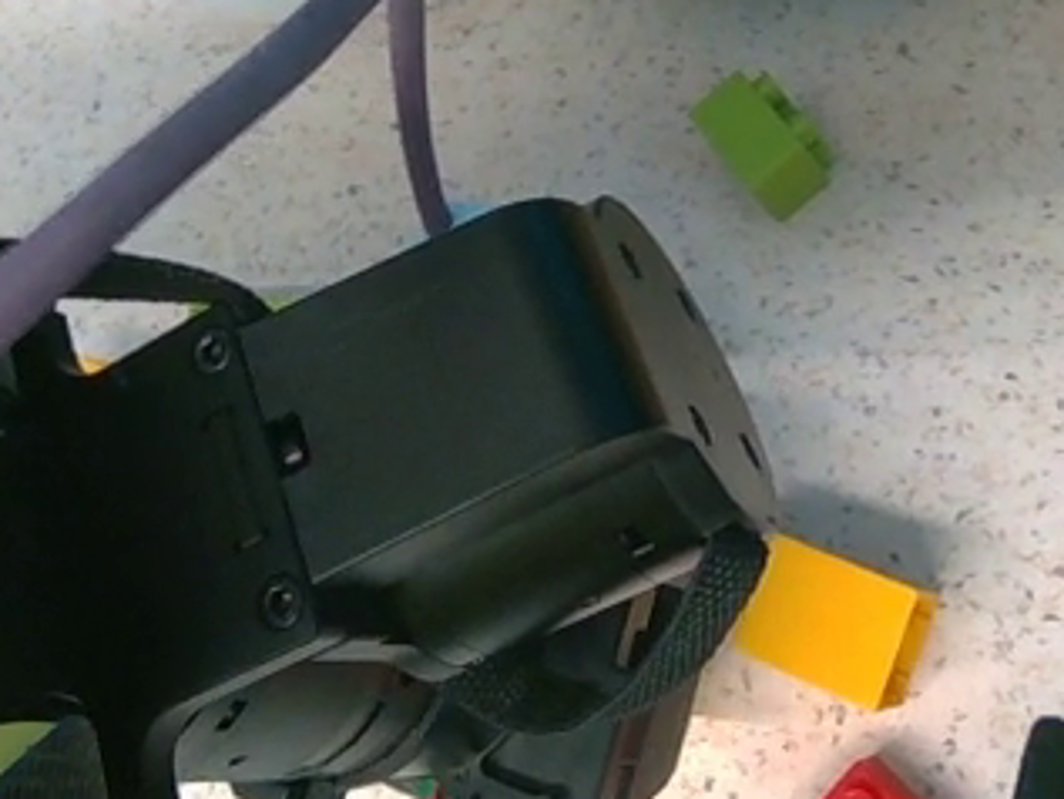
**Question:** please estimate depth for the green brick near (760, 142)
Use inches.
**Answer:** Around 14.1 inches

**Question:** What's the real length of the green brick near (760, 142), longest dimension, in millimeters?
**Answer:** Around 43 millimeters

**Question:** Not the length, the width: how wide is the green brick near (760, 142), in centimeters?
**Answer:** Around 2.5 centimeters

